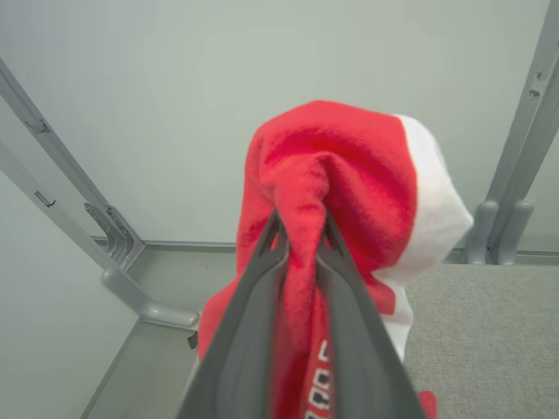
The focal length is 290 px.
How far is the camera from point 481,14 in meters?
0.35

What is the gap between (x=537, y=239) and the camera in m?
0.60

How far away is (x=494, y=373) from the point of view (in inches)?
9.93

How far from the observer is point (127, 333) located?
0.69 meters

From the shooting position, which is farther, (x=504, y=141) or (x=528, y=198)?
(x=528, y=198)

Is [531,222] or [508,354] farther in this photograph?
[531,222]

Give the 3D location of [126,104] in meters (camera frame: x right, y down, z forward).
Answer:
(-0.308, -0.212, 0.575)

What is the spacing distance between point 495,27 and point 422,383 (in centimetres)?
45.1

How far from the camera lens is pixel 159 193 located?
757mm

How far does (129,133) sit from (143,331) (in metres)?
0.47

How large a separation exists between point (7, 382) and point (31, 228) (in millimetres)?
244

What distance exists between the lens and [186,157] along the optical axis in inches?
25.41

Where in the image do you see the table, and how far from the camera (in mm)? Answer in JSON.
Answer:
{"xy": [531, 326], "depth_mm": 273}

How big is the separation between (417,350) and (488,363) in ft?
0.21

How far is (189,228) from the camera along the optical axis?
33.28 inches

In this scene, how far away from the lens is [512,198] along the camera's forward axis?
0.55 metres

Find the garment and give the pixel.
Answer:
[339, 157]

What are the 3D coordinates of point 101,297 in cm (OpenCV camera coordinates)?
(-37.5, 18.5, 61.3)
